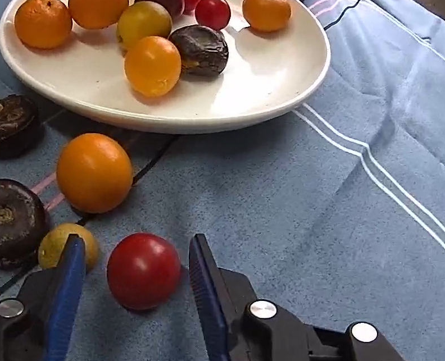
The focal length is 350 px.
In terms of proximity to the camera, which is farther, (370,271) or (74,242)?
(370,271)

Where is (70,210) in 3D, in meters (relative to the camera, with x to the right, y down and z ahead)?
(-0.076, 0.016, 0.162)

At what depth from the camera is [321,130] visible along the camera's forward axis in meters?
0.24

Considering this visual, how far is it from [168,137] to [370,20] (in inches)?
13.80

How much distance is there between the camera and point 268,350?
0.236 ft

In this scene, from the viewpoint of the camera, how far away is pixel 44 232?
0.467 ft

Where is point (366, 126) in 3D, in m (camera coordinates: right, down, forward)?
(0.113, -0.039, 0.250)

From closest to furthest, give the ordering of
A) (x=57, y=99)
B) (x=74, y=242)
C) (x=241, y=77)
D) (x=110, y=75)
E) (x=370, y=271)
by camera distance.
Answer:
1. (x=74, y=242)
2. (x=57, y=99)
3. (x=370, y=271)
4. (x=110, y=75)
5. (x=241, y=77)

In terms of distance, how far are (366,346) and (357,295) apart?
10.8cm

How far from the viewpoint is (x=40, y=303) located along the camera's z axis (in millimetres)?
74

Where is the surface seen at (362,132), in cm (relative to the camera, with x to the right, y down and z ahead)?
(10.7, -3.4, 24.4)

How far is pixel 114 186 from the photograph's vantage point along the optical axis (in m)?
0.15

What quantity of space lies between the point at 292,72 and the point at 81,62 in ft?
0.51

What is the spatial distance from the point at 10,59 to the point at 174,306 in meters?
0.17

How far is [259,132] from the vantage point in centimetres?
22.1

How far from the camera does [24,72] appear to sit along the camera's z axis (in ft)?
0.54

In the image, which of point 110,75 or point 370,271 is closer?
point 370,271

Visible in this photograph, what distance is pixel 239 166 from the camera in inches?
7.88

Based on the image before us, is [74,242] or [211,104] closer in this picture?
[74,242]

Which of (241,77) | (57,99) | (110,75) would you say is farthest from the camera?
(241,77)

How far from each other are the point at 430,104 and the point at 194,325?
31.0 cm

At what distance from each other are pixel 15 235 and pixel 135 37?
152mm

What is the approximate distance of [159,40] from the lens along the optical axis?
0.20 m
